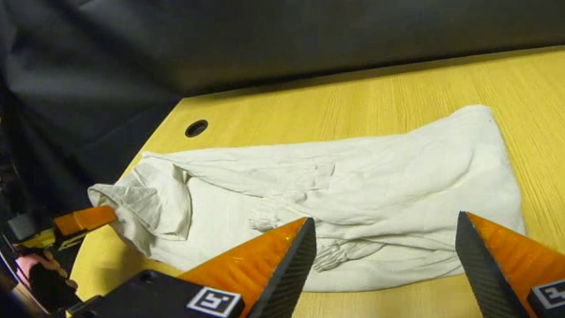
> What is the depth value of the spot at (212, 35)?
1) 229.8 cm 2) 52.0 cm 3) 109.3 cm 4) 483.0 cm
2) 52.0 cm
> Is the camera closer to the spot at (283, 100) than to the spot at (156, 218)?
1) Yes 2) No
2) No
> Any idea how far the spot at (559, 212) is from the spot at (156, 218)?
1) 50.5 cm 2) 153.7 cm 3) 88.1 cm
1) 50.5 cm
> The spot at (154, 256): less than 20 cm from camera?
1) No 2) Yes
1) No
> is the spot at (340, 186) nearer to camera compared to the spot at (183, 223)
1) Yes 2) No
1) Yes
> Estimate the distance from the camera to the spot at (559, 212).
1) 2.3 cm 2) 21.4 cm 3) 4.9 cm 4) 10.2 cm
2) 21.4 cm
